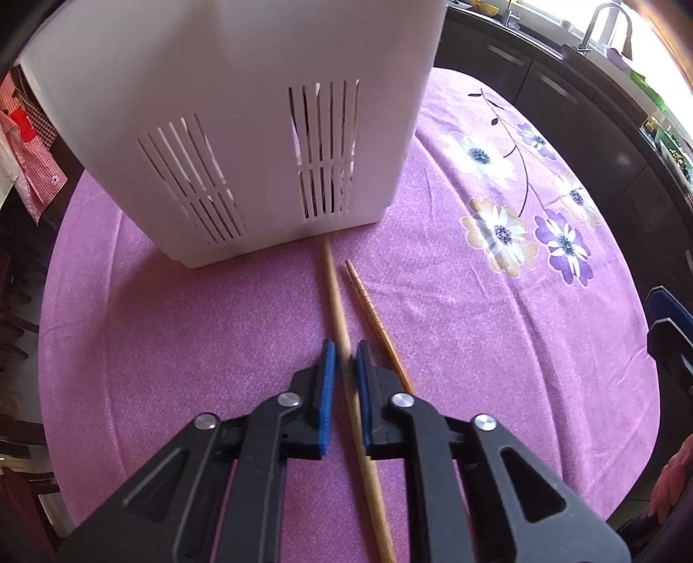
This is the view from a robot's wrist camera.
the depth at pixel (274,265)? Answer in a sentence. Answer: Pixel (274,265) appears at a camera distance of 5.8 inches.
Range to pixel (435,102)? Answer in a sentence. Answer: Pixel (435,102) is at a depth of 9.0 inches.
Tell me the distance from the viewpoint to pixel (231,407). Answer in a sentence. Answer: Pixel (231,407) lies at roughly 4.5 inches from the camera.
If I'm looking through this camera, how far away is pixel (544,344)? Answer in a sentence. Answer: In camera coordinates, pixel (544,344) has a depth of 5.1 inches.
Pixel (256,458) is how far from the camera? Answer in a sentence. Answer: Measured from the camera, pixel (256,458) is 2.1 inches away.
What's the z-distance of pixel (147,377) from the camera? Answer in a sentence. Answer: The camera is separated from pixel (147,377) by 4.6 inches.
